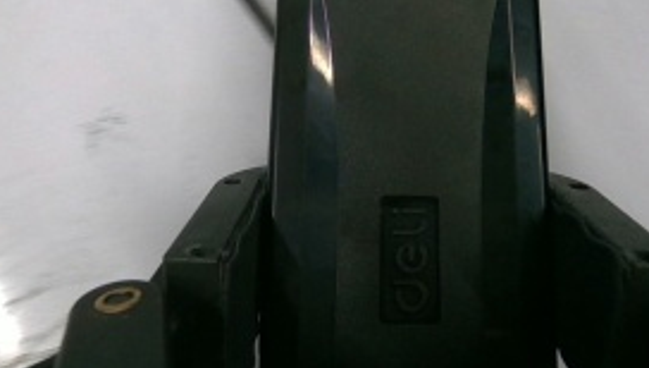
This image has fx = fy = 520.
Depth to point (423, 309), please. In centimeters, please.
7.9 centimeters
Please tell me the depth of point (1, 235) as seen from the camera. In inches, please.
4.4 inches
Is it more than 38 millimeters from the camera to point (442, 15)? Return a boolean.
true
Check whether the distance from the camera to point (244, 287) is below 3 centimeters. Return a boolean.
false
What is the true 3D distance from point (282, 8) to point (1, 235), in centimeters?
7.7 centimeters
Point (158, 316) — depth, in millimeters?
62 millimeters
